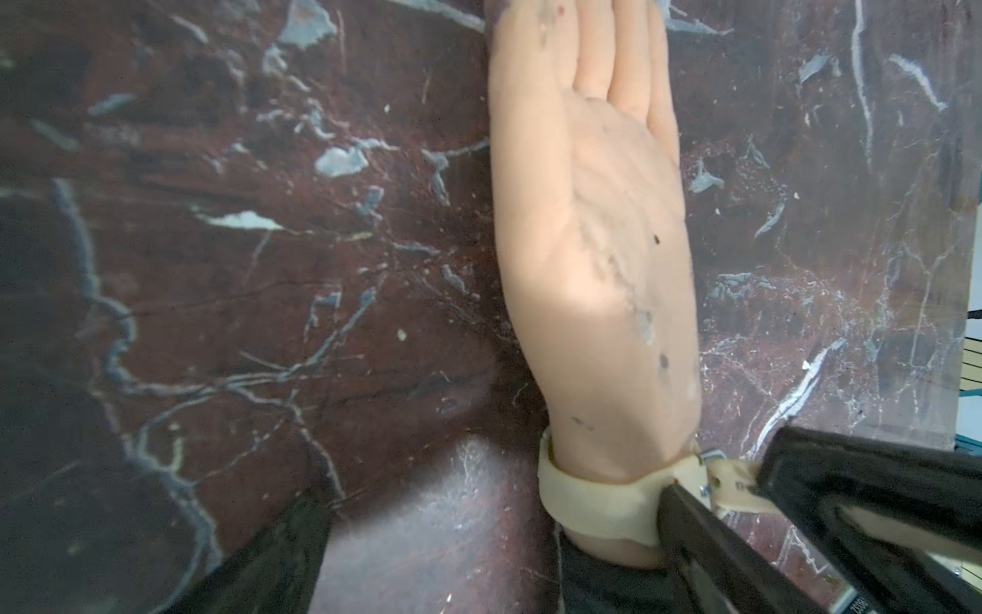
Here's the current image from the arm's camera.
Needed: the hand-frame displacement taking the fingertips to the beige strap at (x=601, y=510). No need to be exact.
32 mm to the right, 3 mm down, 1 mm back.
